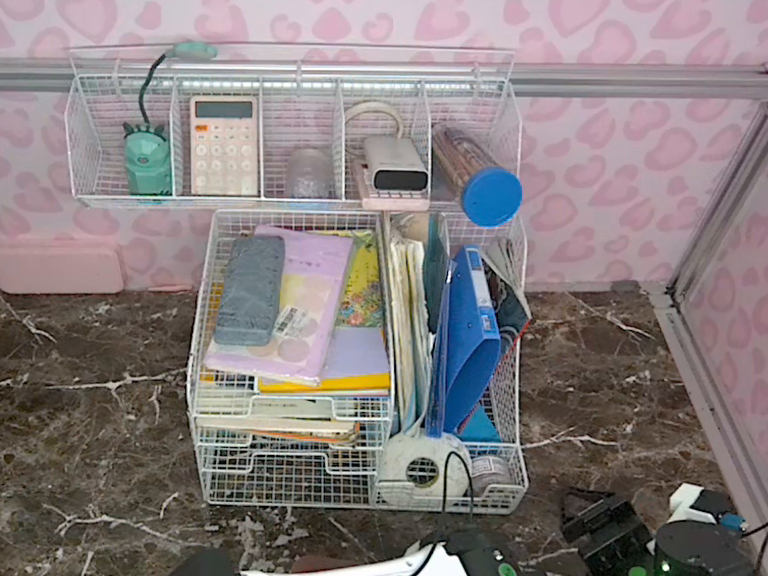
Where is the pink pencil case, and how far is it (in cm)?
(12, 269), 120.3 cm
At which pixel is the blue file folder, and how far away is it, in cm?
(467, 332), 91.4 cm
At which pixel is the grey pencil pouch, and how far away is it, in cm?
(253, 282), 89.6 cm
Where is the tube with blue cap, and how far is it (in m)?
(492, 195), 0.848 m
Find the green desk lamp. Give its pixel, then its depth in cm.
(147, 147), 92.7 cm
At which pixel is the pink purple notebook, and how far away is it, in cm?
(317, 265), 95.3 cm
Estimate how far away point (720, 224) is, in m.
1.12
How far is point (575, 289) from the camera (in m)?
1.24
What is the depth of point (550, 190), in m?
1.13
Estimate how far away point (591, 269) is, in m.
1.25
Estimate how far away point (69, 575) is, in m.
0.93
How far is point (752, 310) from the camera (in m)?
1.10
